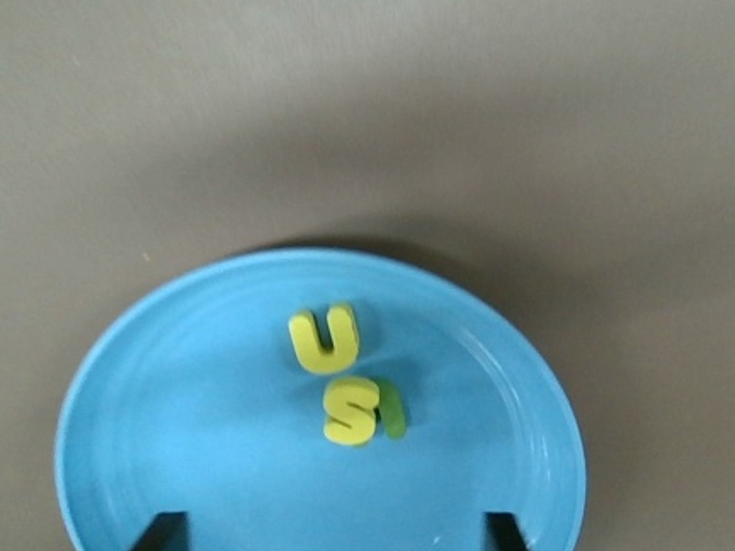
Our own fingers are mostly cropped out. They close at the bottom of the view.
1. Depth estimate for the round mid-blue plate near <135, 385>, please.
25.1 cm
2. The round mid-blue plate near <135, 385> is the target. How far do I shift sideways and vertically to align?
8.2 cm left and 1.8 cm up
